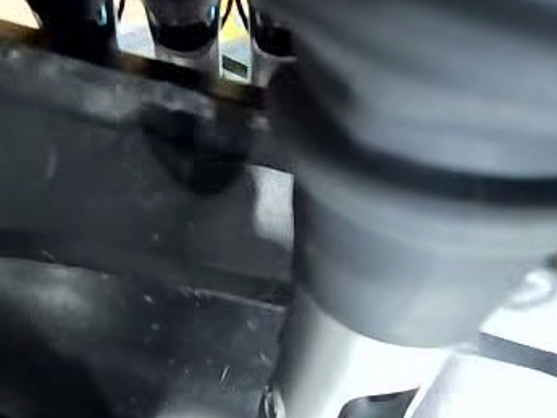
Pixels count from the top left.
**Question:** Compute the depth of the point at [449, 372] in camera coordinates. Give it in centimeters. Just the number.
**Answer:** 13.3

**Question:** i need the depth for the point at [89, 152]
Give it in centimeters. Just the number.
**Answer:** 12.3

**Question:** Which of the point at [18, 372] and the point at [551, 354] is the camera farther from?
**Answer:** point at [18, 372]

**Question:** The point at [192, 173] closer than 16cm to the lens?
**Answer:** Yep

**Question:** Would you say the point at [97, 320] lies more than 20cm from where the camera is?
**Answer:** Nope

